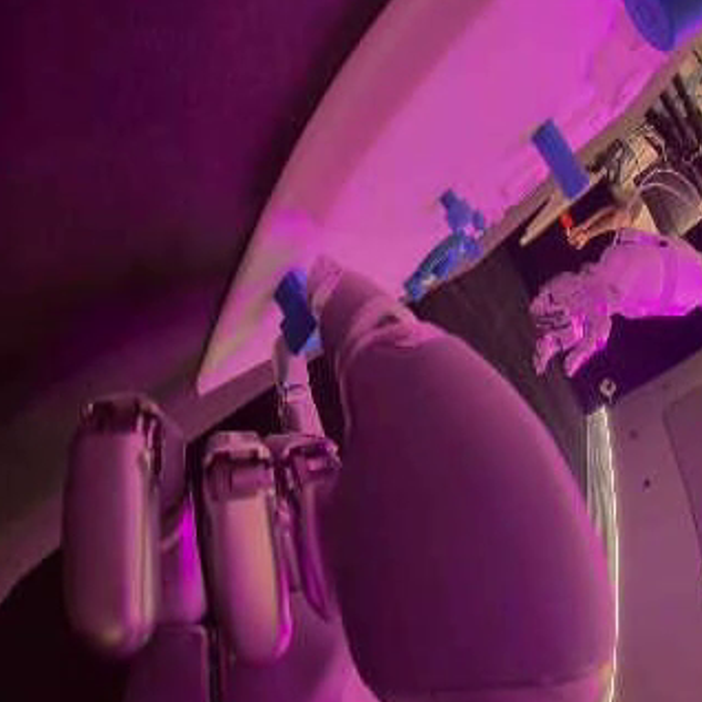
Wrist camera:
Depth to the point at [263, 153], please. Report lengths in millimetres. Answer: approx. 81 millimetres
I'm trying to tell which is farther from the camera, the point at [323, 166] or the point at [217, 352]. Answer: the point at [217, 352]
depth from camera for the point at [334, 182]
Report lengths in millimetres. Answer: approx. 89 millimetres
Tell me the distance from the camera to the point at [164, 310]. Report lengths in millimetres. Answer: approx. 102 millimetres
How far off is the point at [564, 155] from whoever took this picture in millimetres? Answer: approx. 122 millimetres
What is the distance between the camera and the point at [182, 352] in millimetres? Answer: approx. 132 millimetres
